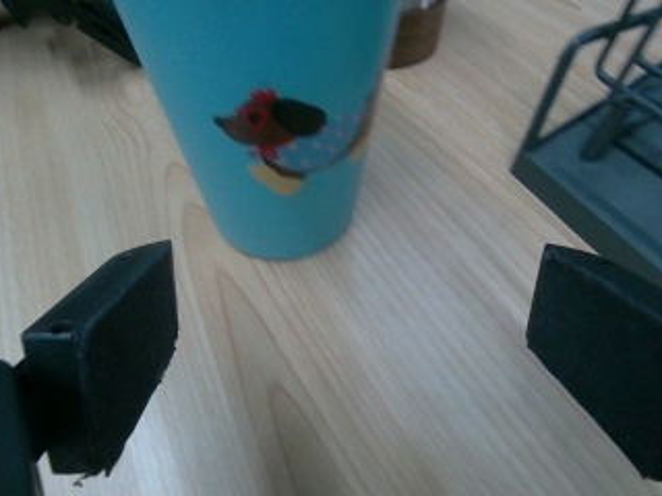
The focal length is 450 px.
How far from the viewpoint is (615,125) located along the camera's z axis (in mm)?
170

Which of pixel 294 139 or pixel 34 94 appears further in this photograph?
pixel 34 94

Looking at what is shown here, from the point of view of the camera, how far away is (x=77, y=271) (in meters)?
0.17

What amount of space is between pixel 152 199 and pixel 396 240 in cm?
10.6

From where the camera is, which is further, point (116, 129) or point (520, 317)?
point (116, 129)

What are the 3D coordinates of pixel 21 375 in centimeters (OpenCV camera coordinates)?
(-4.3, 1.8, 5.9)

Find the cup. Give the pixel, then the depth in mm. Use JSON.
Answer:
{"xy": [288, 164], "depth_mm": 128}

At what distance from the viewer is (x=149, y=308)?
78mm

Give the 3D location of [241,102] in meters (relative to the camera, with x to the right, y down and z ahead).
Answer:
(-0.022, -0.035, 0.108)

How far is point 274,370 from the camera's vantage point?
0.15 m

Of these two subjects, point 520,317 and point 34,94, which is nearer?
point 520,317

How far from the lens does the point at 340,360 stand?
150 millimetres

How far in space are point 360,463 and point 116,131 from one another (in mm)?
190

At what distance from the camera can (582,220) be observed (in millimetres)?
179

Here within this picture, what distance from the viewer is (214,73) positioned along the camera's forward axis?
10.1 cm

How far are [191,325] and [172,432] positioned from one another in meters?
0.04

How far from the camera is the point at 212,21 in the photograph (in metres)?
0.09

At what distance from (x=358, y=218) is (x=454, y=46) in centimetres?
14.8
